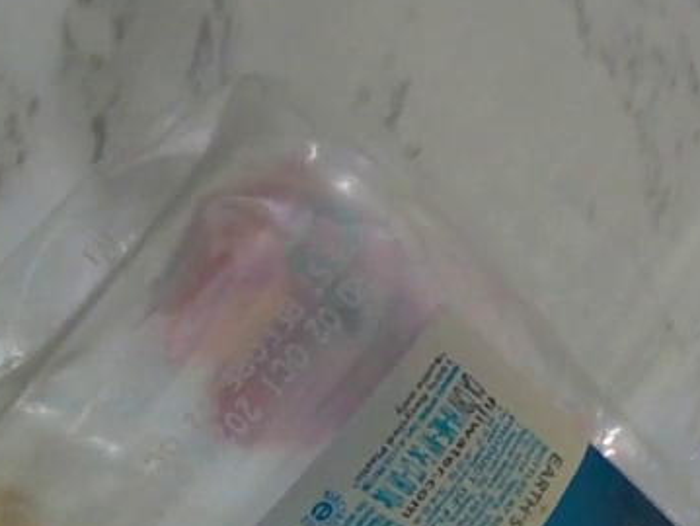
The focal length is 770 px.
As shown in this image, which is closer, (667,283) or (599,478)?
(599,478)

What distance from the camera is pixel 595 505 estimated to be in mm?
87

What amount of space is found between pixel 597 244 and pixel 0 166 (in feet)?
0.327

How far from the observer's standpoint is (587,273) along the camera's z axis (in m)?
0.142

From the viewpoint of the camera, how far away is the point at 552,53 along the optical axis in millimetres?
121

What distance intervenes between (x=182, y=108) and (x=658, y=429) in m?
0.129

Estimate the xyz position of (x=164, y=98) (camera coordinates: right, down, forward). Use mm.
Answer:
(-23, -21, 100)

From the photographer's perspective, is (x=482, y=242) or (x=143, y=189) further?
(x=482, y=242)

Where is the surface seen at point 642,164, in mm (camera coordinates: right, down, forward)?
(54, -18, 138)

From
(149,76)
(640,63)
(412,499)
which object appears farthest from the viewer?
(640,63)

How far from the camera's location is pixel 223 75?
0.333 ft

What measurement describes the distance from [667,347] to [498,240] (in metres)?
0.057

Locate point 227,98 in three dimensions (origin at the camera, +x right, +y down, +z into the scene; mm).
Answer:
(-16, -22, 103)

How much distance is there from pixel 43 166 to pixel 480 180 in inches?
2.56

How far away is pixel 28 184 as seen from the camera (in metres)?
0.097

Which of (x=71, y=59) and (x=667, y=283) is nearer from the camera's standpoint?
(x=71, y=59)

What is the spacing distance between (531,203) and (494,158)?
12 millimetres

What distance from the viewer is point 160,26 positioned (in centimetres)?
9.6

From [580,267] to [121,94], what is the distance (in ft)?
0.283

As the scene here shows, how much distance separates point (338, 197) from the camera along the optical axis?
113 millimetres

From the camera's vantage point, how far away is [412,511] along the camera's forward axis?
0.077 m

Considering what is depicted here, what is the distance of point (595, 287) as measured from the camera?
0.144 m

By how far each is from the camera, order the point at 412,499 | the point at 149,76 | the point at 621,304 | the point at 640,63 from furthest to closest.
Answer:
the point at 621,304 → the point at 640,63 → the point at 149,76 → the point at 412,499
